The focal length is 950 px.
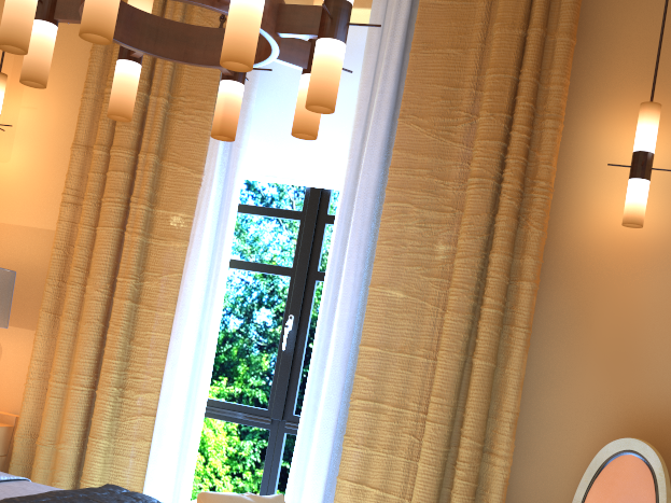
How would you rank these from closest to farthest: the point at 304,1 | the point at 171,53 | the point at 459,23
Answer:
1. the point at 171,53
2. the point at 459,23
3. the point at 304,1

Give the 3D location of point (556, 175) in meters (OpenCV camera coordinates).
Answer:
(1.01, -0.35, 4.49)

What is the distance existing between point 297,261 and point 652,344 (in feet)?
5.75

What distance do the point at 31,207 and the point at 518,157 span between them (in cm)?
258

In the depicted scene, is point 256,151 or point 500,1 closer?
point 500,1

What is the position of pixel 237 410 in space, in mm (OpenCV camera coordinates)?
(-510, 831, 4920)

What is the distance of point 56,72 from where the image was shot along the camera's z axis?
17.0 feet

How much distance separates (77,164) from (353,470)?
82.3 inches

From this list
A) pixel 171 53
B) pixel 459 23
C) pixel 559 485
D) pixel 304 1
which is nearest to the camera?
pixel 171 53

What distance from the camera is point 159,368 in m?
4.63

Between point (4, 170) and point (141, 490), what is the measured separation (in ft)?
6.35

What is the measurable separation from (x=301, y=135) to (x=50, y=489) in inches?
70.1

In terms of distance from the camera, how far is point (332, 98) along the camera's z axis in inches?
109

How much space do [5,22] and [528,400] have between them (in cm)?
281

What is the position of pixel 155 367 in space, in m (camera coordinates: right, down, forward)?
(-0.89, 0.57, 4.64)

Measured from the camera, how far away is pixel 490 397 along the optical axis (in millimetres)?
4249

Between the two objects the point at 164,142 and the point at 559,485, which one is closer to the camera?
the point at 559,485

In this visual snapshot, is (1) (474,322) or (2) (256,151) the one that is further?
(2) (256,151)

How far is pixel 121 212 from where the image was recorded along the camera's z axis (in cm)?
476

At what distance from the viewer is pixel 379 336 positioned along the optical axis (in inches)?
174

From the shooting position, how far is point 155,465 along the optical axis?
454 centimetres

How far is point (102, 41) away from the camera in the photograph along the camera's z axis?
97.5 inches

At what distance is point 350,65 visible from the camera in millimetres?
5041
